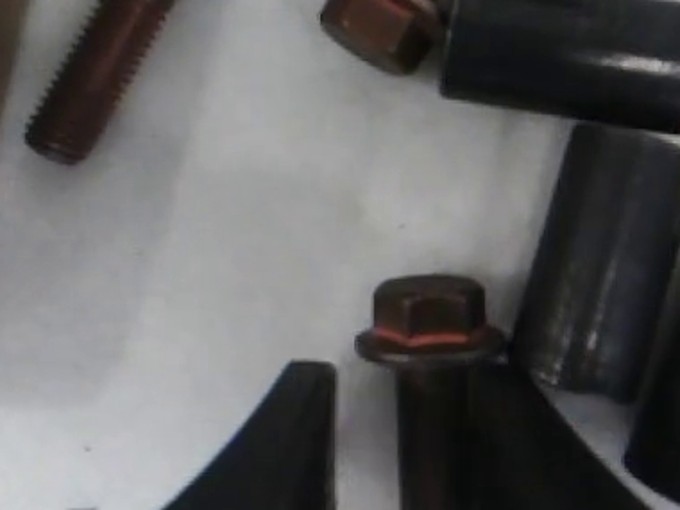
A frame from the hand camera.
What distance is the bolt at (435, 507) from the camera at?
Measured from the camera, the bolt at (435, 507) is 0.120 m away.
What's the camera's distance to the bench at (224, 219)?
Judging by eye, the bench at (224, 219) is 0.131 m from the camera.
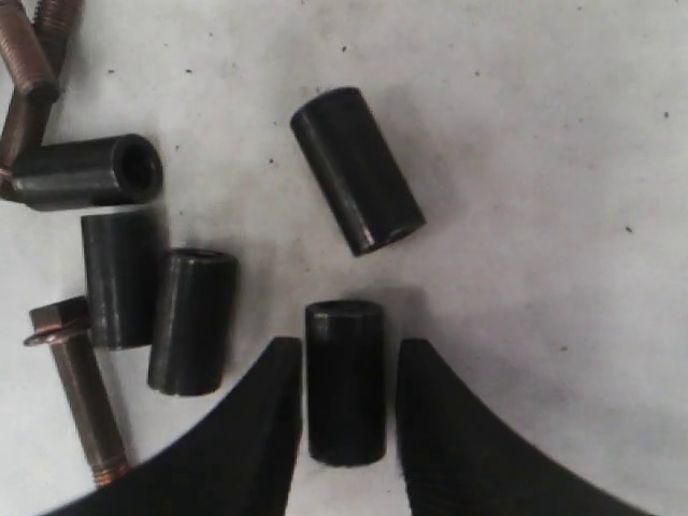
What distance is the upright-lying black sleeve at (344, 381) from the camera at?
Measured from the camera, the upright-lying black sleeve at (344, 381) is 0.110 m away.
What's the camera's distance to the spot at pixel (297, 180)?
Judging by eye, the spot at pixel (297, 180) is 0.130 m from the camera.
